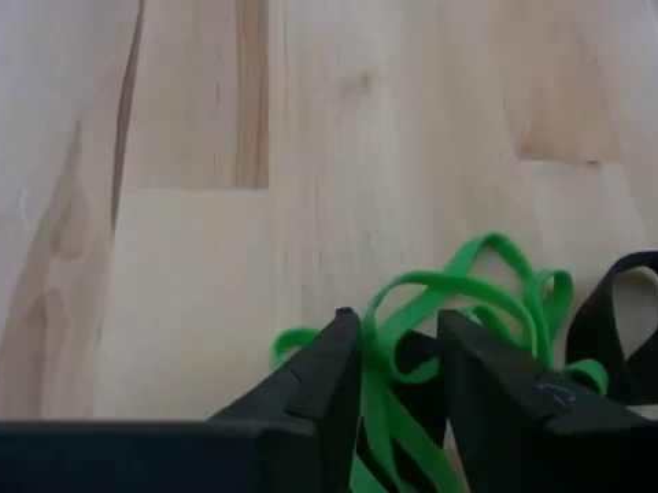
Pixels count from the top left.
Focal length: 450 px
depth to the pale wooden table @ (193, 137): 0.14 m
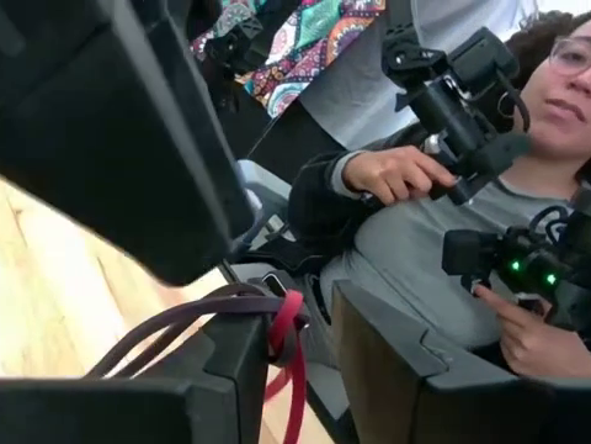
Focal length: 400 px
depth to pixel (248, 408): 0.07 m
